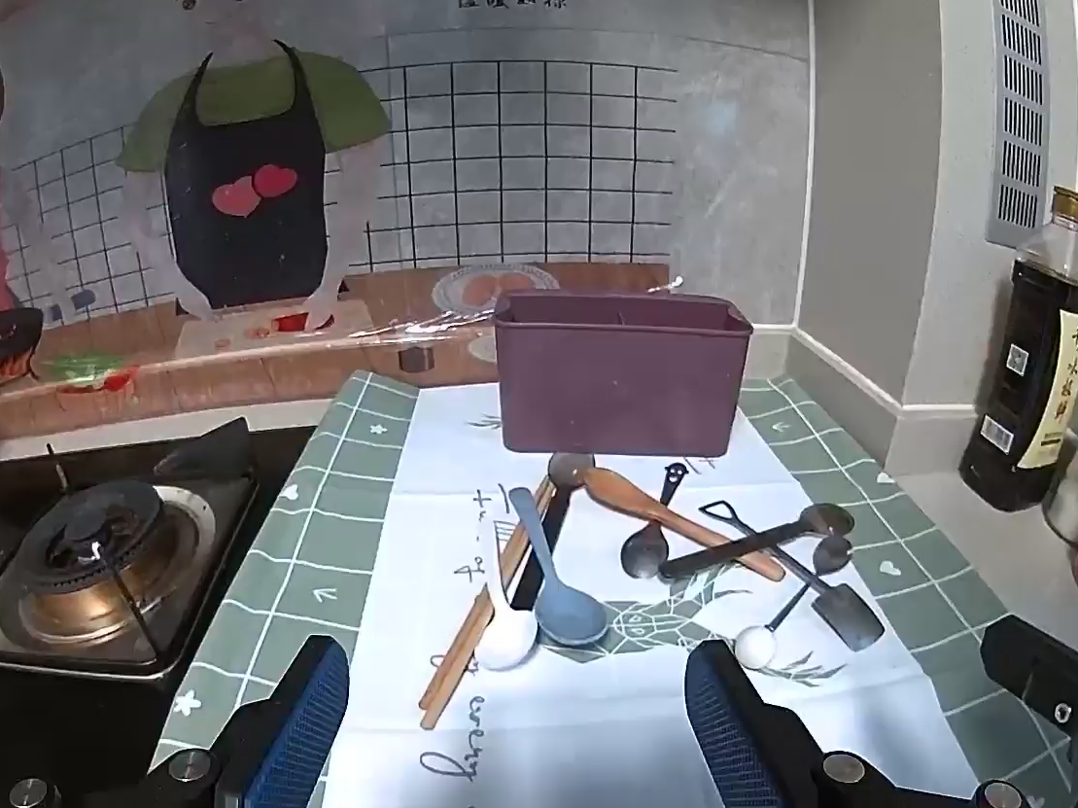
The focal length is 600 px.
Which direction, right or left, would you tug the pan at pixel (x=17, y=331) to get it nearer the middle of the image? Right
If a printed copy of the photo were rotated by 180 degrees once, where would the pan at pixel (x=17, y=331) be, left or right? Right
